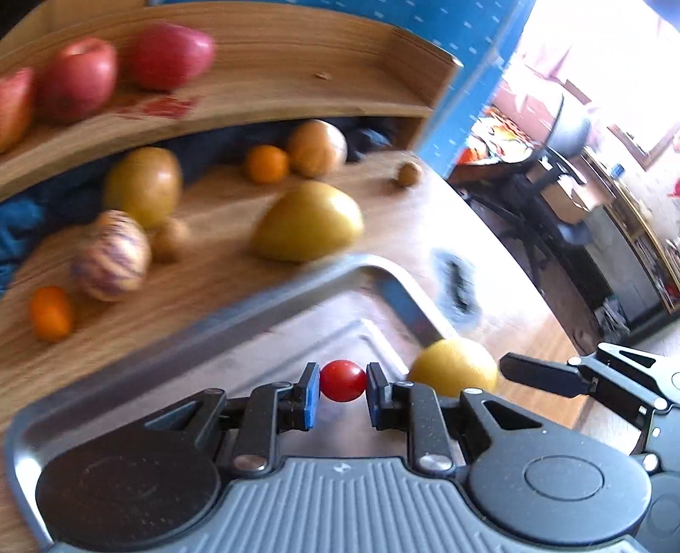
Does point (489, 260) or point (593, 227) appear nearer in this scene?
point (489, 260)

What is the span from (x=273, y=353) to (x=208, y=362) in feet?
0.129

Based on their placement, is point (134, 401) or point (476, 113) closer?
point (134, 401)

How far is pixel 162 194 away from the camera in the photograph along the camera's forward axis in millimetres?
176

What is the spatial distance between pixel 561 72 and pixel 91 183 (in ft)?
7.946

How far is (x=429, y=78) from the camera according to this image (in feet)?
0.950

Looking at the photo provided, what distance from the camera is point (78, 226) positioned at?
175mm

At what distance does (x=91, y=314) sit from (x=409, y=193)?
29.9 centimetres

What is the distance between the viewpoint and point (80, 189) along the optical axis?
0.158 m

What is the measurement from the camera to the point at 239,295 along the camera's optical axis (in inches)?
7.68

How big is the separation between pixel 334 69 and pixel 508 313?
0.310m

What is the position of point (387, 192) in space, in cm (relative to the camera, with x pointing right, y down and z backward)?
(4.4, -10.0, -29.8)

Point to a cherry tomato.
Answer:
(342, 381)

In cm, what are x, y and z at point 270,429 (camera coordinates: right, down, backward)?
(-1.8, 3.4, -7.4)

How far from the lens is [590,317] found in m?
1.674

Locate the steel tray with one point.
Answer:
(272, 294)

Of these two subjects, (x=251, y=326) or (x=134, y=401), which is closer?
(x=134, y=401)

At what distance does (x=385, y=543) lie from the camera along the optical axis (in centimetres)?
3.9

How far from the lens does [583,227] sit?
1.254 m
